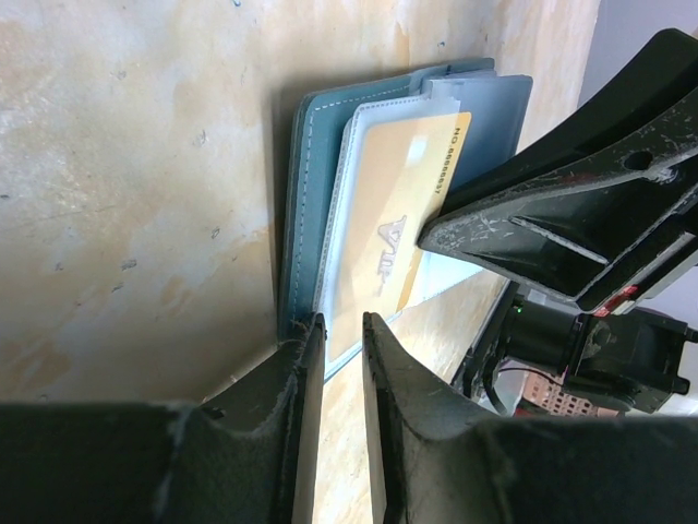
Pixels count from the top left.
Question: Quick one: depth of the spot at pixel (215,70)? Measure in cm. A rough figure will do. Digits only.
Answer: 9

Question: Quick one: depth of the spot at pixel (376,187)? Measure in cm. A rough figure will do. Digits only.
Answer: 14

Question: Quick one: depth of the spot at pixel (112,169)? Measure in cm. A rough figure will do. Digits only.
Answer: 8

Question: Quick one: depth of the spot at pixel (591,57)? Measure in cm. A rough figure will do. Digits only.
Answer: 55

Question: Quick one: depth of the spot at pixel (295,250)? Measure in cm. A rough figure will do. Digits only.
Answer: 13

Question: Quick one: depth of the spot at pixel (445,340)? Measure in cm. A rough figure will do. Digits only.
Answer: 32

